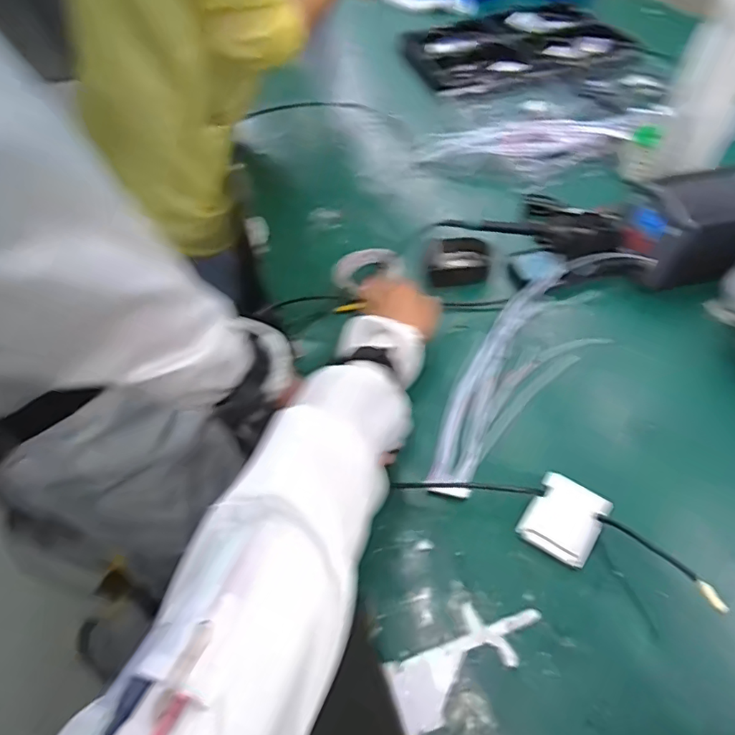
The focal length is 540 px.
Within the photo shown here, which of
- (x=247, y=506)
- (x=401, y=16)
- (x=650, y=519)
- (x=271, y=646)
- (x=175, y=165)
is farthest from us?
(x=401, y=16)

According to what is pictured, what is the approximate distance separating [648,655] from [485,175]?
741mm

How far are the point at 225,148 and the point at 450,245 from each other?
18.98 inches

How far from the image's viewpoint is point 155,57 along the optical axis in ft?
2.721

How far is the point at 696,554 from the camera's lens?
2.326 ft

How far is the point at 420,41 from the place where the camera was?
1.282 metres

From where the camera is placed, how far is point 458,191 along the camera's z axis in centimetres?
90.7

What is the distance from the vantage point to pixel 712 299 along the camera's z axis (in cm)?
70.2

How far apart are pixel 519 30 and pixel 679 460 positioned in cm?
107.6

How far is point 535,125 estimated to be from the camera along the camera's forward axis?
0.989 meters

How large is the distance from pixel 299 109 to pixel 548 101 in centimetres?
52.0

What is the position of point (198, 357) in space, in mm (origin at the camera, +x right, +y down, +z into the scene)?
(-123, -7, 391)

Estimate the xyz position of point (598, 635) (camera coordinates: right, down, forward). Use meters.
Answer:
(0.204, 0.236, 0.473)

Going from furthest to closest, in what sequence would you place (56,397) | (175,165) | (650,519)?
(175,165) → (650,519) → (56,397)

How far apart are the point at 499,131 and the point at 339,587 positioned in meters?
0.891

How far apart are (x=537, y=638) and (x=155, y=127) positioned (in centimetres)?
90.9

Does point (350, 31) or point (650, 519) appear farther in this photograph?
point (350, 31)

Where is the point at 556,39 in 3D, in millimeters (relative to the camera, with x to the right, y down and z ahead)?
(430, -744, 1217)

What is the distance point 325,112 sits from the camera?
1.162m

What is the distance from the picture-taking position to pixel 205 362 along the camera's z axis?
400mm

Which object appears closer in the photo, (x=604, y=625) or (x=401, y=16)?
(x=604, y=625)

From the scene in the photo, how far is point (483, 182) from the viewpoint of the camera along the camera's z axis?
917 mm

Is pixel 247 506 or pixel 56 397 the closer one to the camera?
pixel 247 506
